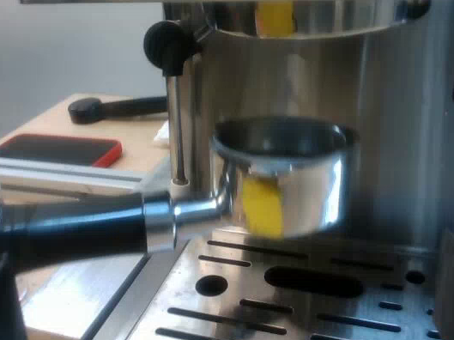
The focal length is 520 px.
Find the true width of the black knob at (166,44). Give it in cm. 2.7 cm or so.
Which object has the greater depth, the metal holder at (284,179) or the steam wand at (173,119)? The steam wand is farther.
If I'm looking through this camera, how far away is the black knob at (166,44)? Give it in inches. It's roughly 11.7 in from the lens.
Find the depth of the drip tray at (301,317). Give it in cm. I'd estimate 27.7 cm.
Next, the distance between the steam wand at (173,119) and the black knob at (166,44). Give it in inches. Looks like 1.8 in.
